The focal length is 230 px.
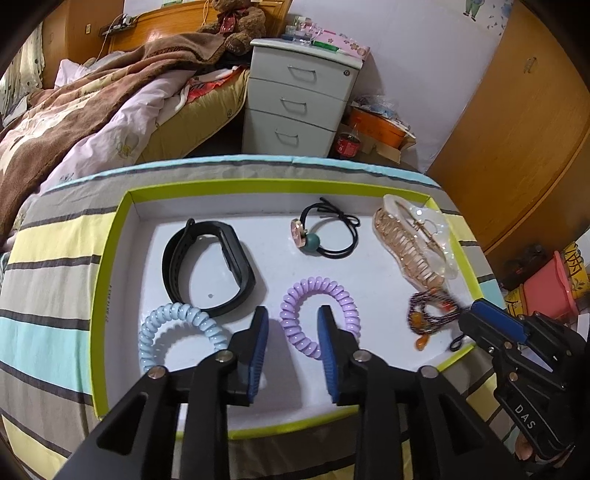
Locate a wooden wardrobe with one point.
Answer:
(516,129)

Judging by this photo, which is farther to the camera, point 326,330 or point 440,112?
point 440,112

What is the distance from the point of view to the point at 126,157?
1.136ft

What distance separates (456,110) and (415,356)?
1.373 m

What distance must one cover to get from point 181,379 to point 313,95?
2.880ft

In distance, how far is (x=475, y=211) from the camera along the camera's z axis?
25.32 inches

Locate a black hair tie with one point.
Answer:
[328,236]

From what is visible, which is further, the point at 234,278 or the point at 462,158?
the point at 462,158

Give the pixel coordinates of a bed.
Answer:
(92, 111)

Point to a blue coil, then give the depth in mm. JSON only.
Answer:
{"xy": [177, 332], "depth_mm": 117}

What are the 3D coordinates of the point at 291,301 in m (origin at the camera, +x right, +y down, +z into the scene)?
(0.000, 0.030, 0.139)

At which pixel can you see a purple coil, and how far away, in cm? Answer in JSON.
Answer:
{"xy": [289, 314], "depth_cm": 13.4}

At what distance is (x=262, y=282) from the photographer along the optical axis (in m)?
0.148

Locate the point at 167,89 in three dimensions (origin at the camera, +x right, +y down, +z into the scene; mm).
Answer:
(-349, -461, 441)

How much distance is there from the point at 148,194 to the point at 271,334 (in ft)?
0.422

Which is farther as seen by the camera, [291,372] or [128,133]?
[128,133]

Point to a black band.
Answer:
[207, 266]

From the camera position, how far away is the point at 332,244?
17.8 centimetres

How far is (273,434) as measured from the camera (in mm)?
76

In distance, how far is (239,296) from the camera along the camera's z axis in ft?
0.408

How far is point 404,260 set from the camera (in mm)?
172

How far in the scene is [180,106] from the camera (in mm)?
498

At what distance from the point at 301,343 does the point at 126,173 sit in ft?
0.745
